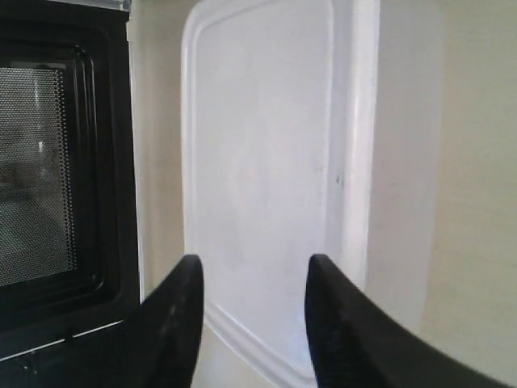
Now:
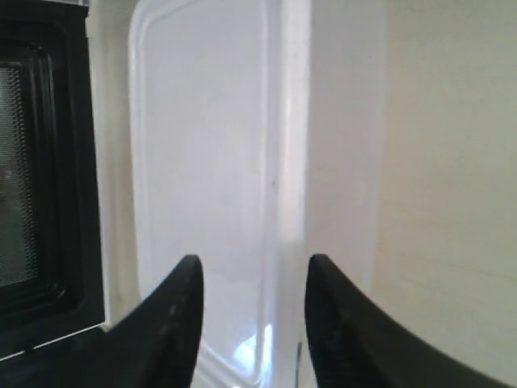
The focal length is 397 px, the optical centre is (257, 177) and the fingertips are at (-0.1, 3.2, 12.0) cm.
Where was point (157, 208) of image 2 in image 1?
[207, 204]
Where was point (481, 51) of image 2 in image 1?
out of view
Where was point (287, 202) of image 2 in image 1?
[352, 200]
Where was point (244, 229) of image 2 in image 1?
[302, 226]
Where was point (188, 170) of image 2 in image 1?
[241, 167]
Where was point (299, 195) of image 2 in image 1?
[364, 193]
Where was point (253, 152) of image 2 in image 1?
[314, 150]
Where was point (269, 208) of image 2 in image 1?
[332, 205]
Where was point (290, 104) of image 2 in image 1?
[358, 103]
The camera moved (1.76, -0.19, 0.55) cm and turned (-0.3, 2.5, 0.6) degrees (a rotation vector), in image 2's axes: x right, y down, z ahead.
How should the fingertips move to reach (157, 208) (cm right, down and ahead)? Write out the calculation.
Match in image 1: (207, 204)
Lens distortion: small
With the camera's turn undone = (207, 204) rotated by (0.3, -2.5, -0.6) degrees = (190, 203)
Parallax in x = 190 - 157 = 33 px
Pixels from centre = 190 - 257 = -67 px
Depth = (focal length × move right - pixels from centre × move ahead) / parallax = (397 × 1.76 - (-67) × 0.55) / 33 = (698.72 - (-36.85)) / 33 = 735.57 / 33 = 22.3 cm
Right of the camera = (x - centre x) × depth / focal length = (157 - 257) × 22.3 / 397 = -5.6 cm
Down from the camera = (y - centre y) × depth / focal length = (208 - 177) × 22.3 / 397 = 1.7 cm
Offset = (right, down, depth) - fingertips = (-5.6, 1.7, 22.3) - (-0.1, 3.2, 12.0) = (-5.5, -1.5, 10.3) cm
Would the fingertips close on that exact spot? no
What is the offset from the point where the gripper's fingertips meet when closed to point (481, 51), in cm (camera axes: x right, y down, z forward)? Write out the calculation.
Match in image 1: out of view, so can't triangulate
Depth ≈ 14.1 cm
Right of the camera = (x - centre x) × depth / focal length = (481 - 257) × 14.1 / 397 = 8.0 cm
Down from the camera = (y - centre y) × depth / focal length = (51 - 177) × 14.1 / 397 = -4.5 cm
Offset = (right, down, depth) - fingertips = (8.0, -4.5, 14.1) - (-0.1, 3.2, 12.0) = (8.1, -7.7, 2.1) cm
Would the fingertips close on that exact spot? no
